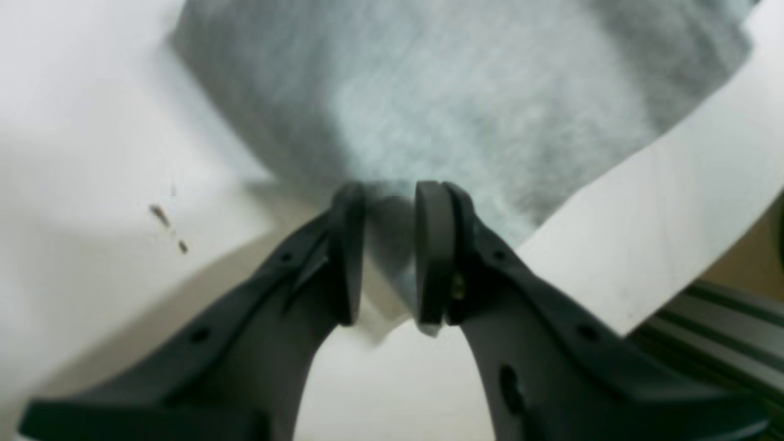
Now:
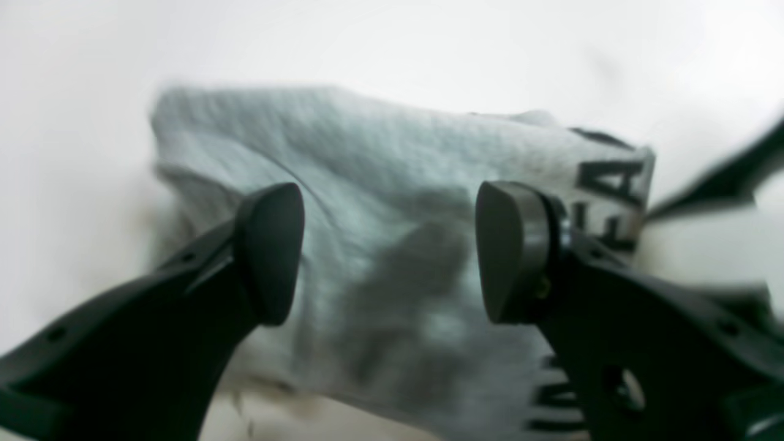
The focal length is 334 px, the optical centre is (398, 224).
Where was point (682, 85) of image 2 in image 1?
out of view
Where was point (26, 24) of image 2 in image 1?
out of view
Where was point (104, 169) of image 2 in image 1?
out of view
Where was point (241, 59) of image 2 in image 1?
out of view
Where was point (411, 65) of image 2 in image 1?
out of view
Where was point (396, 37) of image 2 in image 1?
out of view
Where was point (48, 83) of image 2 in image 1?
out of view
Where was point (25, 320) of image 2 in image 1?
out of view
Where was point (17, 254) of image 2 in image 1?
out of view
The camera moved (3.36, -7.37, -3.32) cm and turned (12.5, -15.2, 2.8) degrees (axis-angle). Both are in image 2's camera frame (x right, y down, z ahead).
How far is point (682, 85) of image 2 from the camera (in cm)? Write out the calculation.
In image 1: out of view, so can't triangulate
Depth by eye ≈ 17.6 cm
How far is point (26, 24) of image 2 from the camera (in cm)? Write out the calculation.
In image 1: out of view, so can't triangulate
Depth by eye ≈ 23.0 cm
